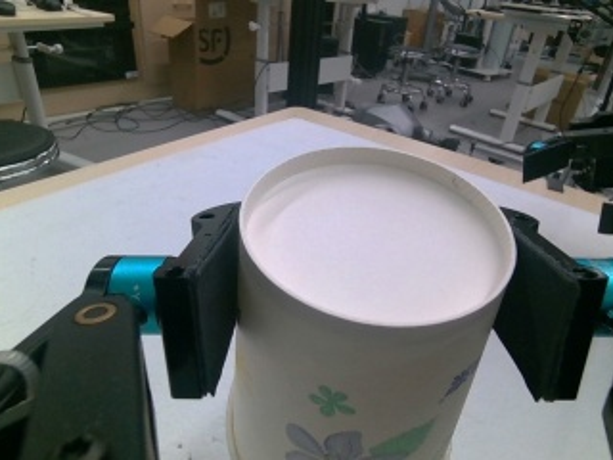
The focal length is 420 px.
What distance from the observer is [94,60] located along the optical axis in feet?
8.12

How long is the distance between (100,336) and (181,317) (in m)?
0.01

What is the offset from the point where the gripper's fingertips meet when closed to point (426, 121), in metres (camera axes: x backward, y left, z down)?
(-2.752, -0.822, -0.762)

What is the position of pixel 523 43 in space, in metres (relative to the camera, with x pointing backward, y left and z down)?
(-4.398, -2.363, -2.030)

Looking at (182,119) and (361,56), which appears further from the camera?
(361,56)

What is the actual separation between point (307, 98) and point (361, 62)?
104.30 inches

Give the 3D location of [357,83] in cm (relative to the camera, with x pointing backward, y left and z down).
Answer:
(-354.1, -43.7, -125.5)

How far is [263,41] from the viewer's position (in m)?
2.18

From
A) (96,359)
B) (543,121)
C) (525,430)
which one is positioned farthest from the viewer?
(543,121)

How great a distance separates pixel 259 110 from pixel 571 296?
94.46 inches

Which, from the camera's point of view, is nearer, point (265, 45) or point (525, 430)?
point (525, 430)

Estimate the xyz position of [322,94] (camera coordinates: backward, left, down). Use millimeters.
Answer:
(-2999, -120, -975)

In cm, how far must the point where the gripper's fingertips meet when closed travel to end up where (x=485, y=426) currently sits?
17.1

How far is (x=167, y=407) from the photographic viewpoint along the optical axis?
8.67 inches

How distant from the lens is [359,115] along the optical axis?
2.14 metres

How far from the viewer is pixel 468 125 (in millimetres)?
2868

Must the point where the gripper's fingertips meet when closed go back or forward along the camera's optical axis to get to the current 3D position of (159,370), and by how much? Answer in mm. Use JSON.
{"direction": "forward", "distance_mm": 125}

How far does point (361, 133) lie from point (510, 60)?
4674 millimetres

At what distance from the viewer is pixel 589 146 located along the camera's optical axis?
29.6 centimetres

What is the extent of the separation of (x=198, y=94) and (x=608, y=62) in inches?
80.57

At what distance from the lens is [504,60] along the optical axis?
4.34 meters

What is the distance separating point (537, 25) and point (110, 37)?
2312 mm

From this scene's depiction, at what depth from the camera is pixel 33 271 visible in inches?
11.93

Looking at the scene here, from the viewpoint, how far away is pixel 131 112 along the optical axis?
8.382ft

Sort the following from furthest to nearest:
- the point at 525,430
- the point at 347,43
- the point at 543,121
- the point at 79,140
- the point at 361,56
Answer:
the point at 361,56, the point at 543,121, the point at 347,43, the point at 79,140, the point at 525,430

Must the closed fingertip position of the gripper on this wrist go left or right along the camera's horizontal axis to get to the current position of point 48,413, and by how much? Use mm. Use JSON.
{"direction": "left", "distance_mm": 44}

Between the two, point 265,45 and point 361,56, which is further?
point 361,56
